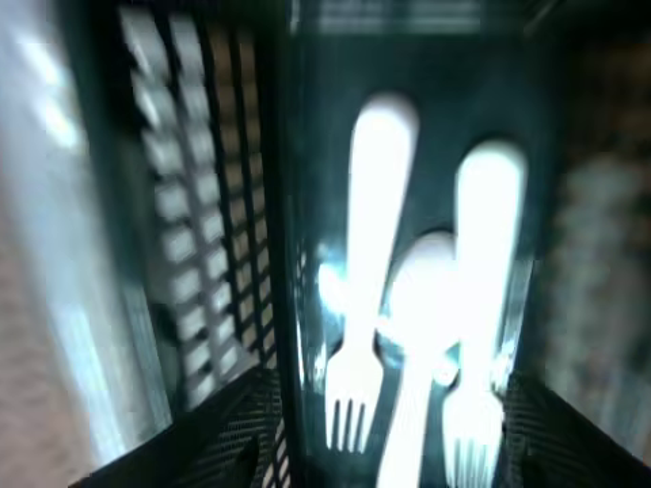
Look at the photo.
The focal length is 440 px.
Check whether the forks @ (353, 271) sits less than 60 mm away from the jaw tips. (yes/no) no
